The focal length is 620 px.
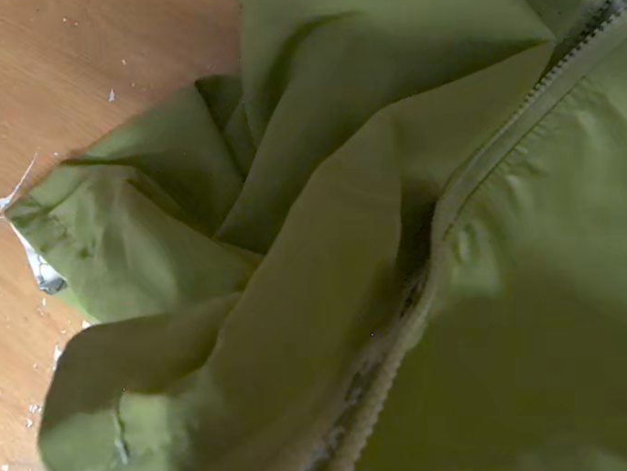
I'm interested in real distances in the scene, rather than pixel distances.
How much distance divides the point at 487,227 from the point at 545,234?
0.065 ft

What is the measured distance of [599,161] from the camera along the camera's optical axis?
0.820ft

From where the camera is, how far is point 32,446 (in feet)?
1.14

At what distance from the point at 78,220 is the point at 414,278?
0.573ft

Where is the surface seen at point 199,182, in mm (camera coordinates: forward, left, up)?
(311, 59, 25)

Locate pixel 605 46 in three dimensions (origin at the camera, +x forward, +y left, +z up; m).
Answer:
(0.259, -0.104, 0.068)

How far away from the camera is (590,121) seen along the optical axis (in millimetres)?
251

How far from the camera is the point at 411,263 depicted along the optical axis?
21.8cm

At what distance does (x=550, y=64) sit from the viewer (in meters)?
0.27

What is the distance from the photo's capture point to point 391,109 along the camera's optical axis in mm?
230

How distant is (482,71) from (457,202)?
4.9 centimetres

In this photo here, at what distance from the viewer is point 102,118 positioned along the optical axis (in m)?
0.35

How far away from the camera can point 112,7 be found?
357mm

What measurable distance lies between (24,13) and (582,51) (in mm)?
318

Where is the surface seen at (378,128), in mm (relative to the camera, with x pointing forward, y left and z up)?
(225, -20, 36)

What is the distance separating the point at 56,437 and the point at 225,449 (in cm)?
3.6

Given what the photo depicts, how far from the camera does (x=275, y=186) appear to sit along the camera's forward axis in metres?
0.28
